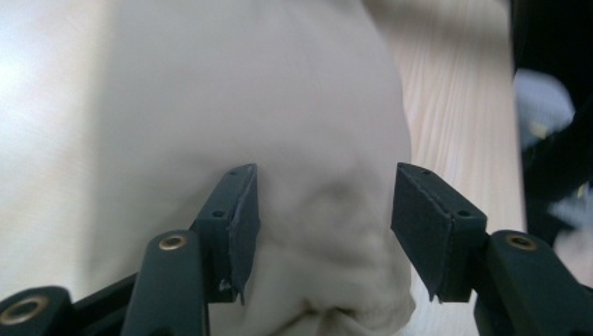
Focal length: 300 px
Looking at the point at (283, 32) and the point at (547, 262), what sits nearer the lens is the point at (547, 262).
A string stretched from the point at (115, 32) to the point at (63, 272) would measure 13.3 cm.
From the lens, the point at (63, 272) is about 10.9 cm away.
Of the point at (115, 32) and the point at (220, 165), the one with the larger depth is the point at (115, 32).
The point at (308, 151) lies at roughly 14.6 cm from the camera.
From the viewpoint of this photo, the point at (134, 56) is 16.6 cm away.
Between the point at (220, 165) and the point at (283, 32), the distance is 10.9 cm.
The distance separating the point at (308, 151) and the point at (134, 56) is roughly 11.0 cm.
